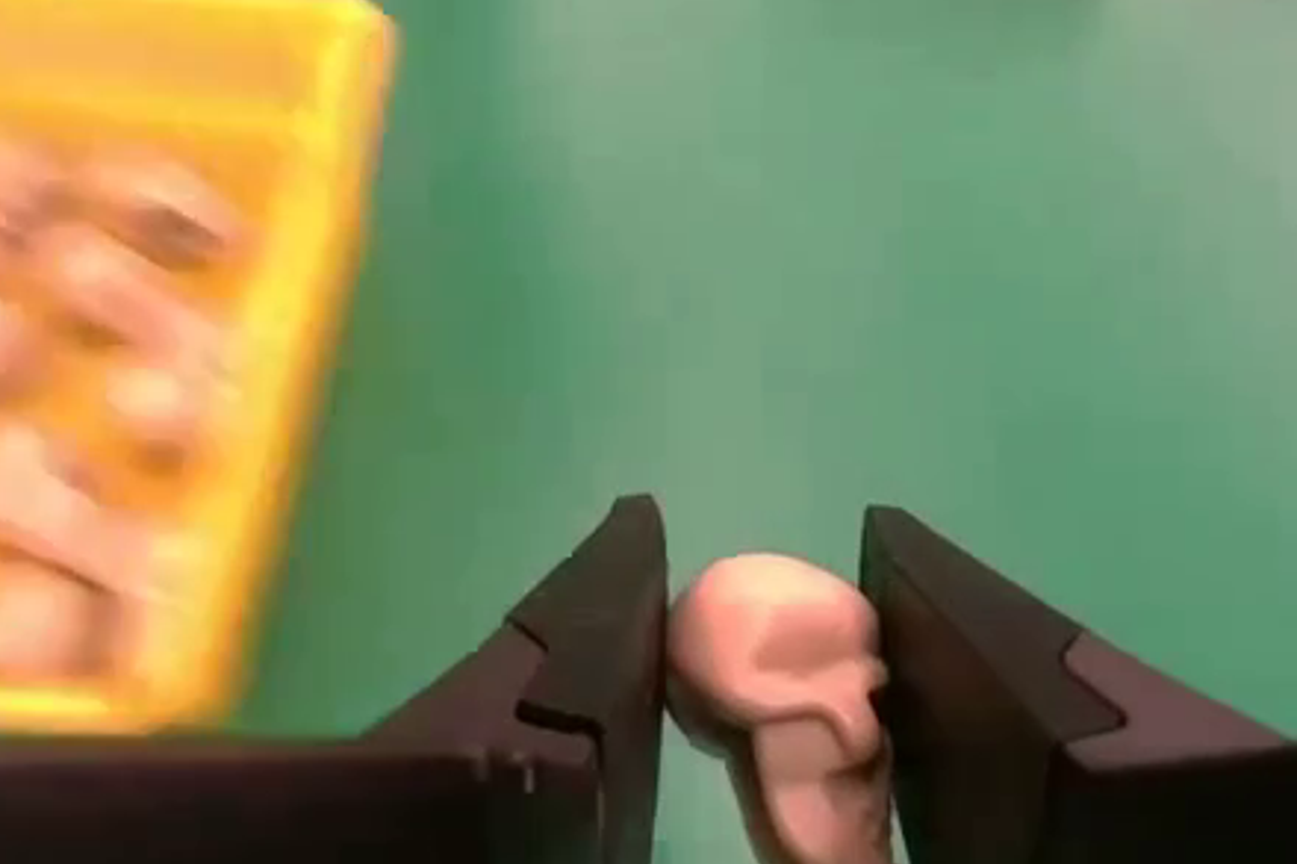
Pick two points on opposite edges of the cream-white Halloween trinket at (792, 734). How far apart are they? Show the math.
Actual size: about 1.6 cm
Endpoints: (708, 740), (882, 728)
Size in the image = sqrt((882 - 708)^2 + (740 - 728)^2) = 174 px
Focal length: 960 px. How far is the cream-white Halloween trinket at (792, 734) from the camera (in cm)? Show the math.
Distance from the camera = focal length * actual size / size in the image = 960 * 1.6 / 174 = 8.8 cm
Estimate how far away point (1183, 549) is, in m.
0.231
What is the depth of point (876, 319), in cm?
25.5
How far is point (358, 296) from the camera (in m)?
0.241
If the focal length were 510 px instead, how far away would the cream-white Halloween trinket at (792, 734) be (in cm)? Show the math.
Distance from the camera = focal length * actual size / size in the image = 510 * 1.6 / 174 = 4.7 cm
